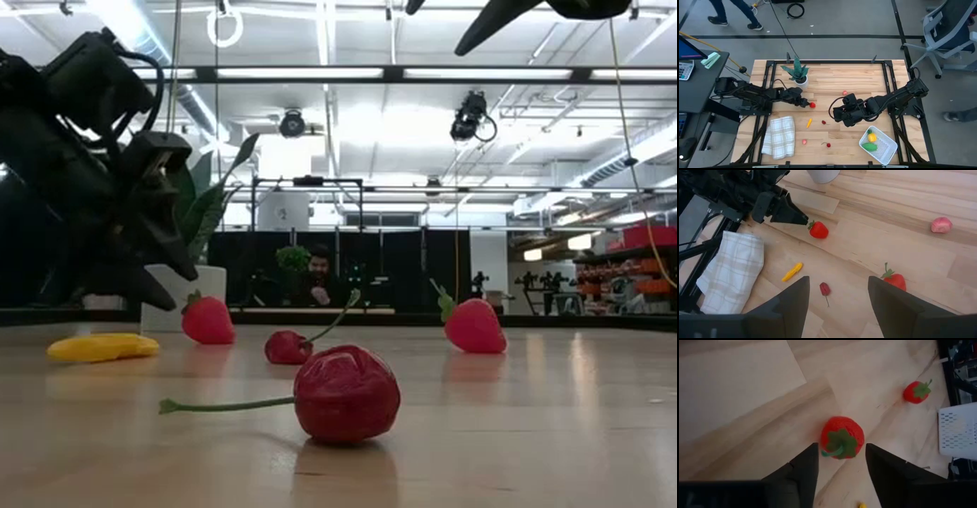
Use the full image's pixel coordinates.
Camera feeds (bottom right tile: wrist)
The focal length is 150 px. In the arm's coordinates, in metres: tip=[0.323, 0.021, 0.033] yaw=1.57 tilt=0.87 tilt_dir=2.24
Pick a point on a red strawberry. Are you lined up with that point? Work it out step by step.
Red strawberry: pixel (841, 437)
Spot straight below the gripper: (826, 451)
Error right in the image ≈ 0.009 m
Error up in the image ≈ 0.011 m
Image right, in the arm's axes = (cos(yaw), sin(yaw)) = (cos(1.57), sin(1.57)) = (0.001, 1.000)
Image up, in the arm's axes = (-sin(yaw), cos(yaw)) = (-1.000, 0.001)
Move = error right × image right + error up × image up = 0.009 × (0.001, 1.000) + 0.011 × (-1.000, 0.001) = (-0.011, 0.009) m
New position = tip + move = (0.323, 0.021) + (-0.011, 0.009) = (0.312, 0.030) m
Length of the move = √((-0.011)² + 0.009²) = 0.014 m
Lined up (within 0.02 m)? 0.014 < 0.02, so yes
